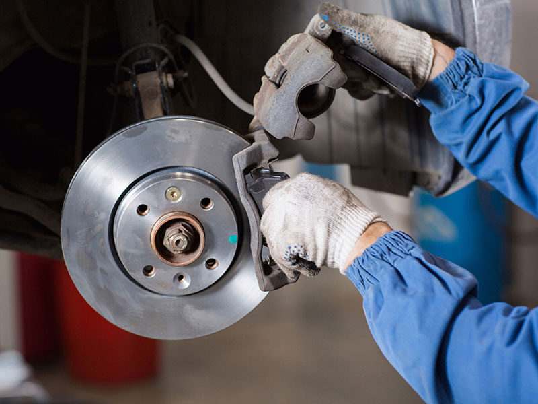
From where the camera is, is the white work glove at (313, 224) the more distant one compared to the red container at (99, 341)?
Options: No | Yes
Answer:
No
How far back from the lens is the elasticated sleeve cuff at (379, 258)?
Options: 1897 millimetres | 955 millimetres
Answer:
955 millimetres
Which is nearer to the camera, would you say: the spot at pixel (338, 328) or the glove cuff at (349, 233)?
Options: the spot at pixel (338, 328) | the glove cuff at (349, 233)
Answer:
the glove cuff at (349, 233)
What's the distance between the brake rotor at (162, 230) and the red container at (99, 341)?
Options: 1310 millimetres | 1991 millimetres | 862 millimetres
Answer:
1991 millimetres
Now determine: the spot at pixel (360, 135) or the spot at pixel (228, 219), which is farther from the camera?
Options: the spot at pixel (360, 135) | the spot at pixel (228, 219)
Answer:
the spot at pixel (360, 135)
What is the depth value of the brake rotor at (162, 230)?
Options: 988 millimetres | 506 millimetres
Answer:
988 millimetres
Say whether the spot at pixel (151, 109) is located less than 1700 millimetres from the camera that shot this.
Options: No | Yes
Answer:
Yes
